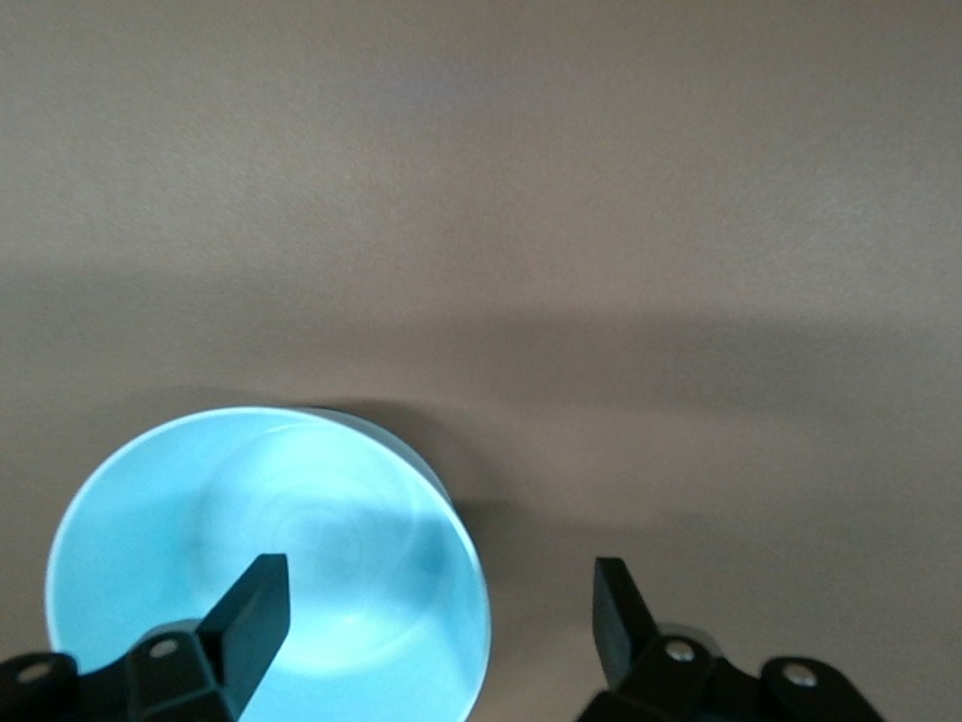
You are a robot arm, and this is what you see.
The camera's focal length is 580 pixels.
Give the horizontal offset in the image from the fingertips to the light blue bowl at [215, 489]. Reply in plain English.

The left/right displacement of the light blue bowl at [215, 489] relative to the tool tip is 7.7 centimetres left.

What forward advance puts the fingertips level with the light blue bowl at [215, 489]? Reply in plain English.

Projected onto the approach axis, the distance from the fingertips to the light blue bowl at [215, 489] comes to 2.8 centimetres.

